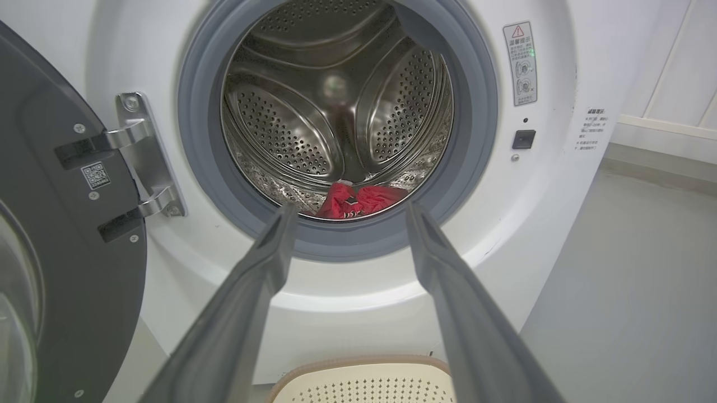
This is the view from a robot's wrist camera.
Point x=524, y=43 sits 26 centimeters from the camera.
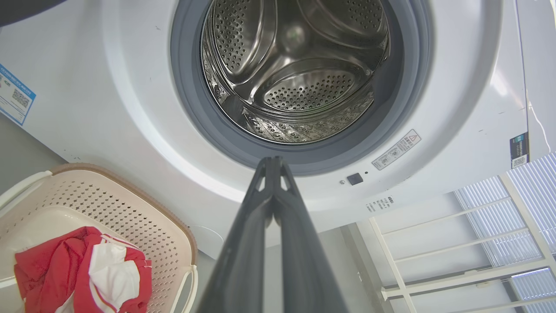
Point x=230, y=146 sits 37 centimeters from the camera.
